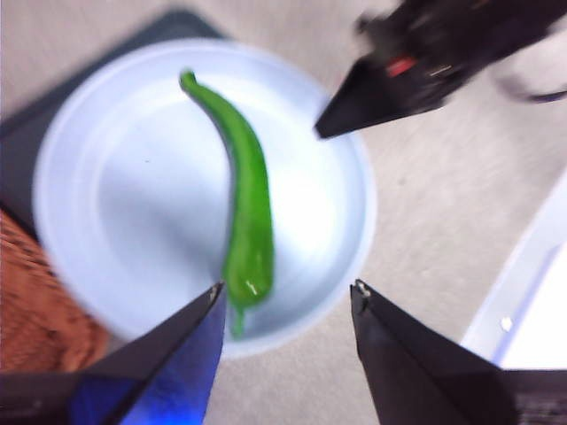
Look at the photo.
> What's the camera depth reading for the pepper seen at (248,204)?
Roughly 266 mm.
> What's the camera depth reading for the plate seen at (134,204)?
Roughly 277 mm.
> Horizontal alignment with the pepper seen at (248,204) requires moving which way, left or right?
Left.
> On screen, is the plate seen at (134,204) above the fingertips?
Yes.
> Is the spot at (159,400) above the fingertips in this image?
No.
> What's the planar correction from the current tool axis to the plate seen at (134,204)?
Left: 107 mm, down: 20 mm.
